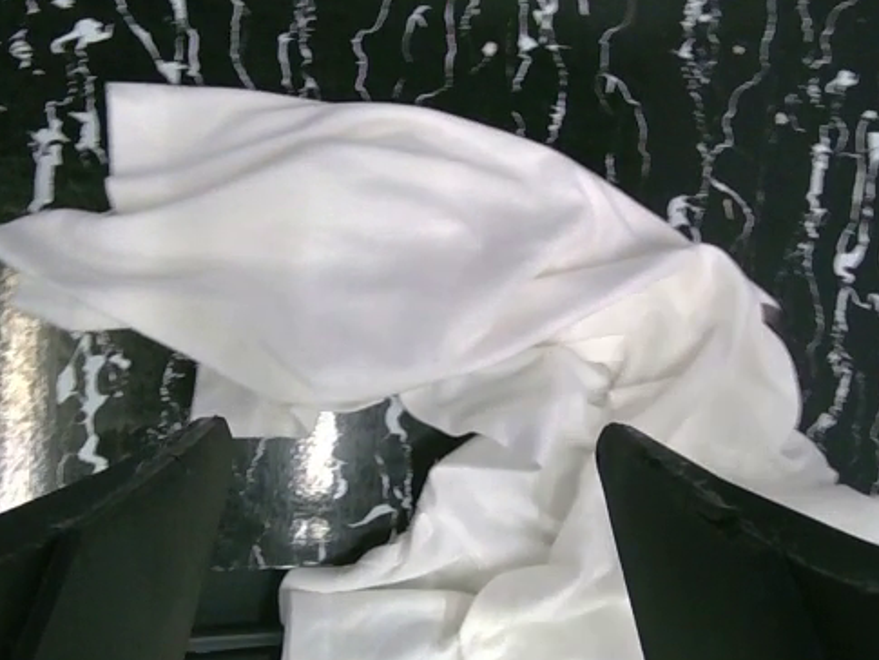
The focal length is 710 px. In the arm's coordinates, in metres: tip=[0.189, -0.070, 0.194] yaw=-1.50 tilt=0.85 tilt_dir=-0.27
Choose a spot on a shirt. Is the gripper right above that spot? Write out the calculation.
Shirt: pixel (439, 321)
Spot straight below the gripper: (290, 366)
Error right in the image ≈ 0.062 m
Error up in the image ≈ 0.019 m
Image right, in the arm's axes = (cos(yaw), sin(yaw)) = (cos(-1.50), sin(-1.50)) = (0.071, -0.997)
Image up, in the arm's axes = (-sin(yaw), cos(yaw)) = (0.997, 0.071)
Move = error right · image right + error up · image up = 0.062 · (0.071, -0.997) + 0.019 · (0.997, 0.071) = (0.023, -0.060) m
New position = tip + move = (0.189, -0.070) + (0.023, -0.060) = (0.212, -0.130) m
Distance to move = √(0.023² + (-0.060)²) = 0.064 m
Lined up (within 0.02 m)? 0.064 ≥ 0.02, so no
